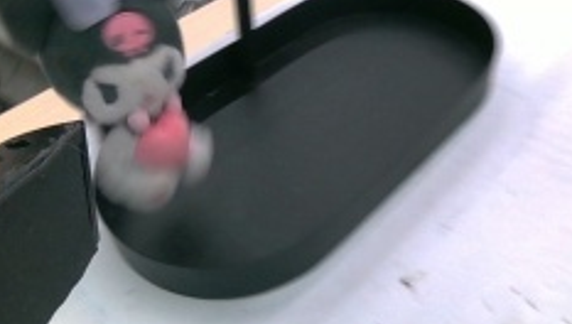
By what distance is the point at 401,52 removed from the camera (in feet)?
1.300

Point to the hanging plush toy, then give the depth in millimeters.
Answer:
[123, 89], 231 millimeters

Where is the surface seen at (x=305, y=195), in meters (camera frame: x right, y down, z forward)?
(0.012, 0.019, 0.312)

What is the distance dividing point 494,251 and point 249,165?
0.148 metres

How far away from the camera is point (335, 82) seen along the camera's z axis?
37.9 centimetres

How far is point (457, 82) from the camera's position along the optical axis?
14.46 inches

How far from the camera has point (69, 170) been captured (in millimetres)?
84

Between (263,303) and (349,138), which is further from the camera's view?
(349,138)

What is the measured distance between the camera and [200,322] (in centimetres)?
26.5

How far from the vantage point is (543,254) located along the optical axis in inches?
10.78

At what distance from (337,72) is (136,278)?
20.0 centimetres

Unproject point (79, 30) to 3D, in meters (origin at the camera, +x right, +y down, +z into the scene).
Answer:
(-0.087, -0.055, 0.221)

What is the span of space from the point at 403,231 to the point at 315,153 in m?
0.076

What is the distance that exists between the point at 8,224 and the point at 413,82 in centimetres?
33.4

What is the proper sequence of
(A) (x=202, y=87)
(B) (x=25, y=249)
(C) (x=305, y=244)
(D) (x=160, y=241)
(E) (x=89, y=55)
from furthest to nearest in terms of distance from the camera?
(A) (x=202, y=87), (D) (x=160, y=241), (C) (x=305, y=244), (E) (x=89, y=55), (B) (x=25, y=249)

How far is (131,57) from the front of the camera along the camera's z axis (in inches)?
8.99

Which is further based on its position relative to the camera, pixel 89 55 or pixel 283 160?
pixel 283 160

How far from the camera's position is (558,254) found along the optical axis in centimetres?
27.3
